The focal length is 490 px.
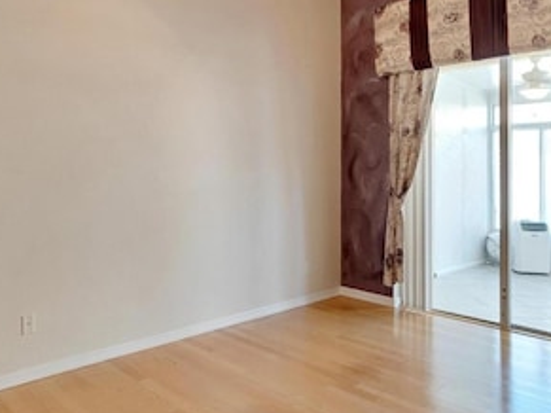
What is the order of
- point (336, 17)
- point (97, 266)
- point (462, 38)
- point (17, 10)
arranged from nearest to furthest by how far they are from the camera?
1. point (17, 10)
2. point (97, 266)
3. point (462, 38)
4. point (336, 17)

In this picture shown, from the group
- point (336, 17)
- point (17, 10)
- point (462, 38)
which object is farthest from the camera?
point (336, 17)

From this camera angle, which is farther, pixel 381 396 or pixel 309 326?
pixel 309 326

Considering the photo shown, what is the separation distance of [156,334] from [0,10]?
2.47 metres

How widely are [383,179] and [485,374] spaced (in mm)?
1997

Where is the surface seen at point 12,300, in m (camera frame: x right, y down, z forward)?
(-1.64, 0.57, 3.03)

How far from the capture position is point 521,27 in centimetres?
370

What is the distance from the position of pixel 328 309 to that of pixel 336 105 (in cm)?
203

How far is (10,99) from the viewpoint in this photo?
2.90 m

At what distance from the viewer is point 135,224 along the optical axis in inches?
141

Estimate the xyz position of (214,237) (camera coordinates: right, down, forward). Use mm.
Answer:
(-521, 241, 4121)

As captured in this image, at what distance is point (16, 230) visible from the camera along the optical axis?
2997mm

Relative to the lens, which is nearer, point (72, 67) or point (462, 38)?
point (72, 67)

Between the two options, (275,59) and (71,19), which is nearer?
(71,19)

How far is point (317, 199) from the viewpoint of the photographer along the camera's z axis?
4968mm

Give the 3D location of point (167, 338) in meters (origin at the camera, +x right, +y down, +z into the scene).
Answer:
(-0.84, 0.98, 3.84)

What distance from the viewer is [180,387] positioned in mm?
3107

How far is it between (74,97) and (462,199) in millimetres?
3575

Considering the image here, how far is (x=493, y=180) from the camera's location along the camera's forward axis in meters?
4.41

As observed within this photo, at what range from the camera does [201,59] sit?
3.89 metres

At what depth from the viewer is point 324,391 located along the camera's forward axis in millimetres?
3096

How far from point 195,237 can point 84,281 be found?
0.95m

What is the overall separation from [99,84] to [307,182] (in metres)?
2.27
